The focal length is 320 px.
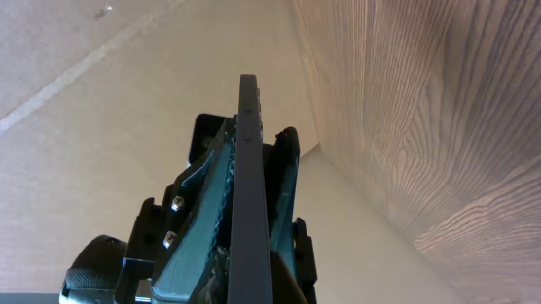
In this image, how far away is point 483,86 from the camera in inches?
11.32

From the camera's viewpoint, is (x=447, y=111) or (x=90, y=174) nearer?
(x=447, y=111)

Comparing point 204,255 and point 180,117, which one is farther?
point 180,117

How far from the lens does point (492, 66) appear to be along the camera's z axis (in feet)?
0.871

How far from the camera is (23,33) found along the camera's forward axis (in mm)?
310

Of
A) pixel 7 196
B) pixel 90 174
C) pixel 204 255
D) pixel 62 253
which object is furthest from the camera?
pixel 62 253

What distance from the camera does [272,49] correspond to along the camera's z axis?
0.555 meters

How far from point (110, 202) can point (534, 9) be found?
61.9 cm

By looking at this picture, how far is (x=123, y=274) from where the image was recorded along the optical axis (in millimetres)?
151

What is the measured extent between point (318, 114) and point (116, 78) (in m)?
0.476

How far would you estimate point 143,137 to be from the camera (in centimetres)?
51.1

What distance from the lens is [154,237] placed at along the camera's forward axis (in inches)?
6.52

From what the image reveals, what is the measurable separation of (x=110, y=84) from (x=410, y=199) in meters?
0.577

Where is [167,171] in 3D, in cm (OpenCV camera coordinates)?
(-20.2, 3.8, 61.3)

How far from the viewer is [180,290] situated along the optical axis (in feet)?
0.426

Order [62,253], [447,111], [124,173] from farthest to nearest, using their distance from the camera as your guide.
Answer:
[62,253] > [124,173] > [447,111]

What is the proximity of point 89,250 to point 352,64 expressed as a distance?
15.46 inches

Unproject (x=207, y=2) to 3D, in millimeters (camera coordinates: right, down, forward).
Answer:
(-84, -200, 415)

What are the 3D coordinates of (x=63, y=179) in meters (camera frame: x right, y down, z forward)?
(-0.317, 0.042, 0.467)

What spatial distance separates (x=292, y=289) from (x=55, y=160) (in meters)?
0.485

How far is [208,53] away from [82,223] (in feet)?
1.277

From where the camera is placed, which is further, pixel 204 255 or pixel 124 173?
pixel 124 173

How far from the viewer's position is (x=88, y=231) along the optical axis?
589 millimetres
